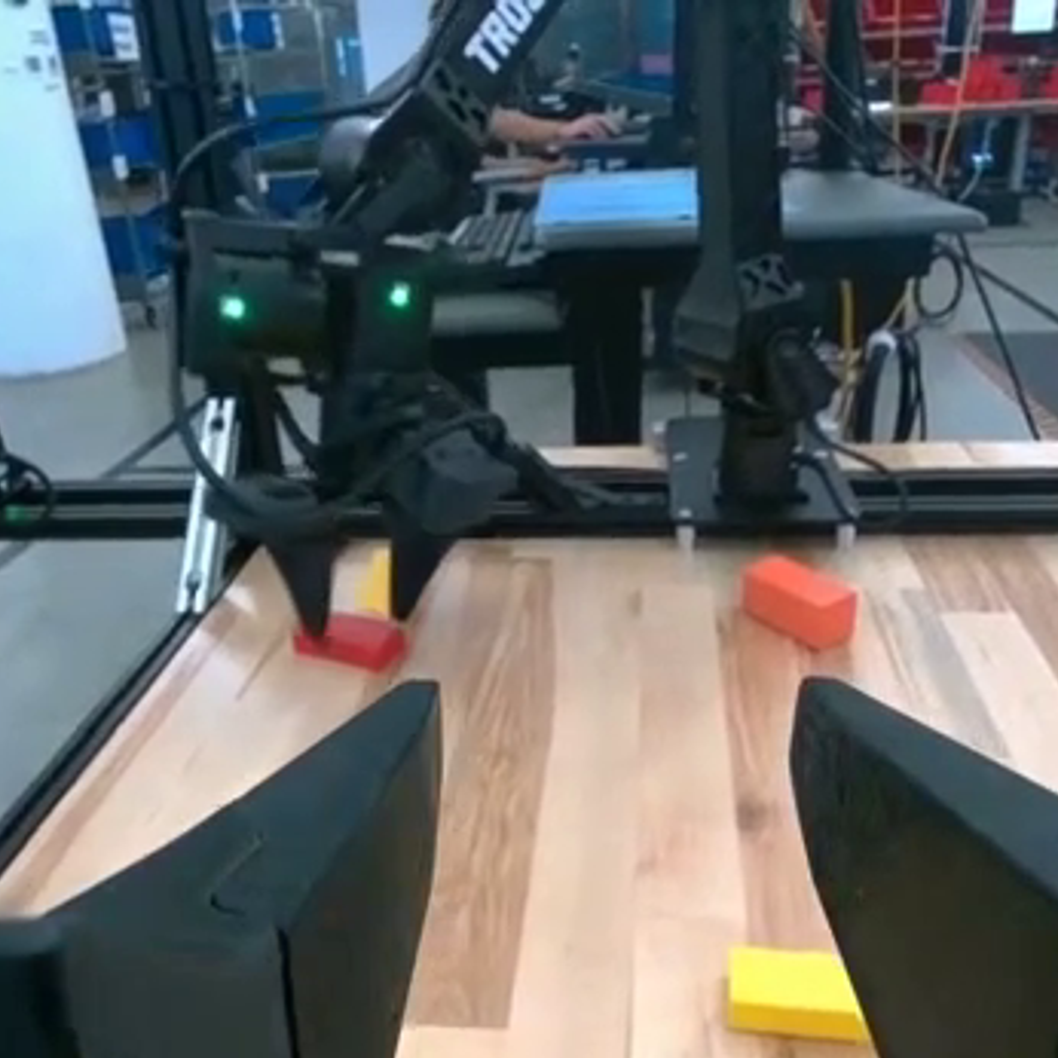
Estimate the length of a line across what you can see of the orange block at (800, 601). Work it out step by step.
Real size ~ 6.8 cm
Edges: (744, 573), (850, 627)
Size in the image = sqrt((850 - 744)**2 + (627 - 573)**2) = 119 px
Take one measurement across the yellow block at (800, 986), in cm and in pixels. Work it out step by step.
Real size ~ 2.7 cm
Edges: (797, 1034), (803, 952)
Size in the image = sqrt((803 - 797)**2 + (1034 - 952)**2) = 82 px
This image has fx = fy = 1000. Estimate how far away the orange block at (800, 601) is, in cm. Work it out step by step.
Distance = focal length * real size / size in the image = 1000 * 6.8 / 119 = 57.1 cm
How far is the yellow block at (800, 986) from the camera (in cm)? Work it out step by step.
Distance = focal length * real size / size in the image = 1000 * 2.7 / 82 = 32.9 cm
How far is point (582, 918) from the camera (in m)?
0.391
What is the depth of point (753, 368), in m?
0.633
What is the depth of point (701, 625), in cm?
58.7
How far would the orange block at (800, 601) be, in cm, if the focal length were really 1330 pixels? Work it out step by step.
Distance = focal length * real size / size in the image = 1330 * 6.8 / 119 = 76.0 cm
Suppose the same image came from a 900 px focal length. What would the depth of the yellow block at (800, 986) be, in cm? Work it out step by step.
Distance = focal length * real size / size in the image = 900 * 2.7 / 82 = 29.6 cm
